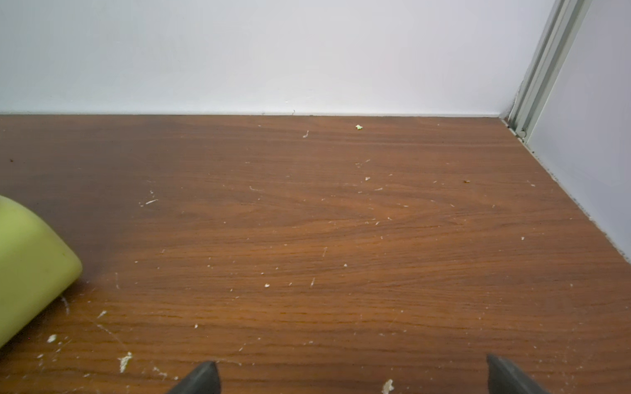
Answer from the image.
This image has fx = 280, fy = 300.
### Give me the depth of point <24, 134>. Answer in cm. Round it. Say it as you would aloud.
forty-six centimetres

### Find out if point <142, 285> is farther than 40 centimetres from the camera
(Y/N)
N

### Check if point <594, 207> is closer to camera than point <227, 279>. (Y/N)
N

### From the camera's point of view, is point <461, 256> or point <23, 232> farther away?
point <461, 256>

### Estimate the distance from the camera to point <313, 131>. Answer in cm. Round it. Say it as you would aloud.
forty-five centimetres

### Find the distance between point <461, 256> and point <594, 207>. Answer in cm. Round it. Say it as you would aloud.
twenty-two centimetres

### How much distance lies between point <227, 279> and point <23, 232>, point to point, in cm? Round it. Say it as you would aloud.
thirteen centimetres

